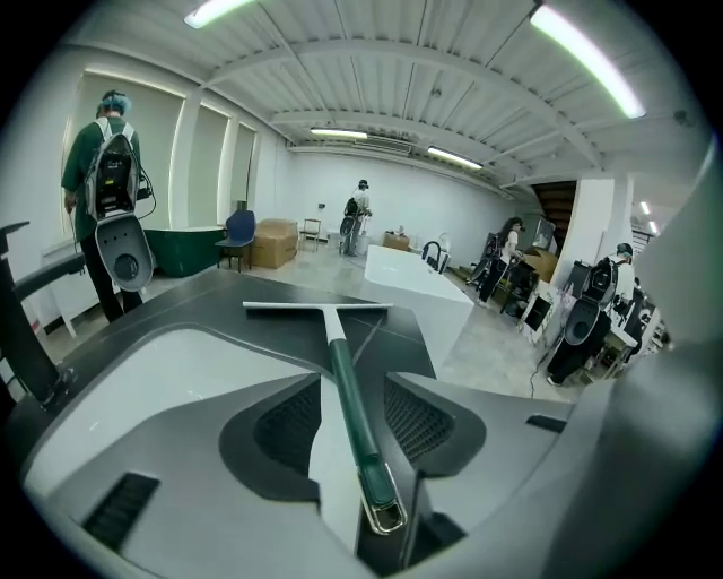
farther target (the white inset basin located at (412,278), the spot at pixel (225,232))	The spot at pixel (225,232)
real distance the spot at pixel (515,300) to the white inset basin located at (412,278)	2.69m
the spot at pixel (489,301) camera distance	2.96m
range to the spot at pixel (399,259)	1.82m
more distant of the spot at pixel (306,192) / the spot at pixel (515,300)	The spot at pixel (306,192)
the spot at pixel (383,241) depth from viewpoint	4.30m
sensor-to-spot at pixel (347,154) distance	3.90m
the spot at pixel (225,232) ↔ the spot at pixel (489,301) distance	4.97m
